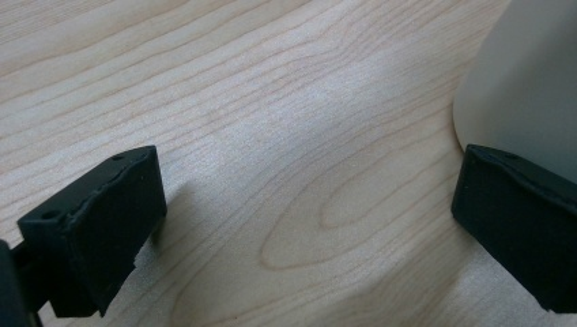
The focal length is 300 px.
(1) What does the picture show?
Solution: Two dark gripper fingers are spread over a light wood-grain surface, with part of a smooth pale object at the right edge.
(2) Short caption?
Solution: Gripper above a wooden surface
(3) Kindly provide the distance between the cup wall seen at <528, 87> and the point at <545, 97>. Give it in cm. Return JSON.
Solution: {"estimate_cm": 0.4}
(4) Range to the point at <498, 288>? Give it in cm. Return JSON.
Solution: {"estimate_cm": 8.9}
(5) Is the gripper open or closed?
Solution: The gripper is open, with its two dark fingers apart.
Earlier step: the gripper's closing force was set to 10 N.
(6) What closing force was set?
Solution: 10 N
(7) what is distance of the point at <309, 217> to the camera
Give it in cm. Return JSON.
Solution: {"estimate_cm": 9.7}
